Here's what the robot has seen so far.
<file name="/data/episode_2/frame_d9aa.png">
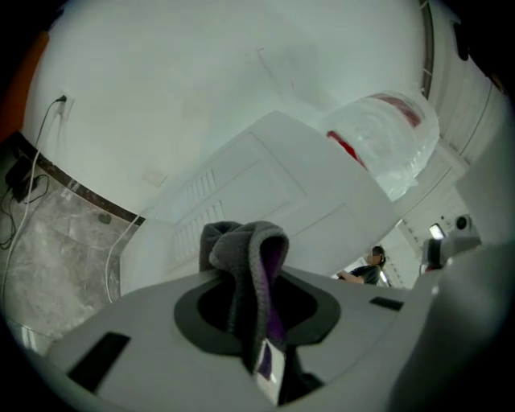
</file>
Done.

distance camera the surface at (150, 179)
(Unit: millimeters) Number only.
369
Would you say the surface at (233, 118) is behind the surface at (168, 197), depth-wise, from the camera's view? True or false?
false
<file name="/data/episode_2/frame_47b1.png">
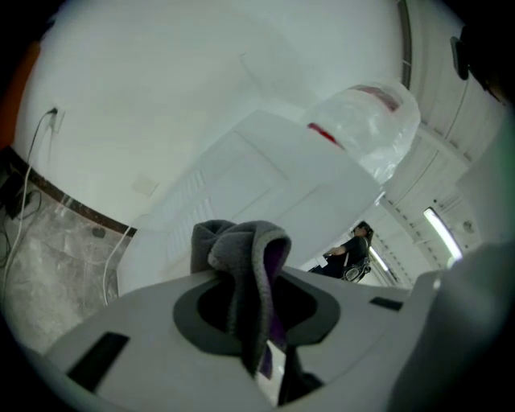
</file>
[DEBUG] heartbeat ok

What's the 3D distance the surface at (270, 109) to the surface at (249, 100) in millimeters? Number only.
89
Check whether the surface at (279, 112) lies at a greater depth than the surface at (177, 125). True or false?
true
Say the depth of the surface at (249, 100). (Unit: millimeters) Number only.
349
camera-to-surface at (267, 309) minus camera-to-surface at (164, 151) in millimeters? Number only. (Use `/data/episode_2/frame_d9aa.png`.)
-258
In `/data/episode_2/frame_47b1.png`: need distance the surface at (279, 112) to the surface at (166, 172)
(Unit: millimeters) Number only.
492
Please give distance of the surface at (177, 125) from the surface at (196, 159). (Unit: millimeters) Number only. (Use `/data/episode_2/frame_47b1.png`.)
132
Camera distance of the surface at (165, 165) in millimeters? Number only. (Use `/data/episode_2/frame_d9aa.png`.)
362
